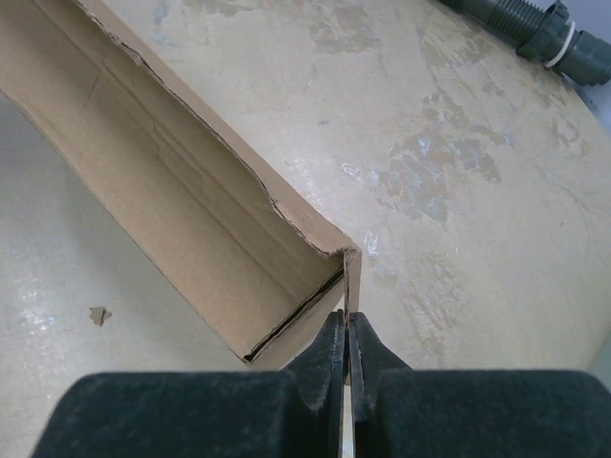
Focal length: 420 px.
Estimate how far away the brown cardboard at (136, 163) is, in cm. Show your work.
Real span ≈ 5.8 cm
Endpoints: (99, 199), (203, 103)
Span in pixels = sqrt((203 - 99)^2 + (199 - 103)^2) = 142 px
Depth = focal length * real span / span in pixels = 420 * 5.8 / 142 = 17.2 cm
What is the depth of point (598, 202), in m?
0.46
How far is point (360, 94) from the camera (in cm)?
44.9
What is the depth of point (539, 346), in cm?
37.6
